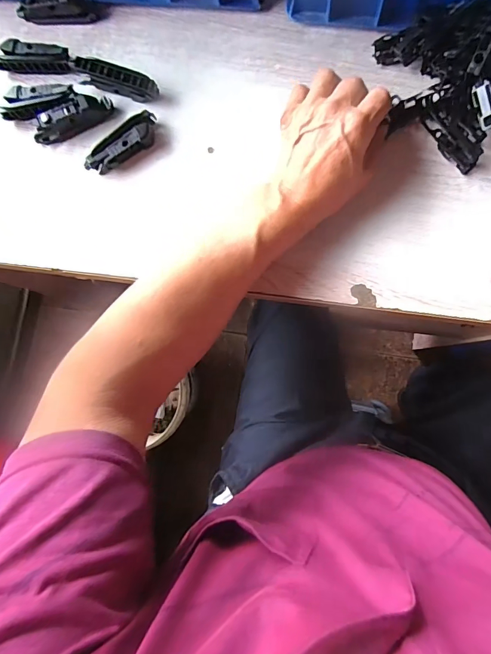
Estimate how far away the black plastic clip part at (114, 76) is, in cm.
36.1
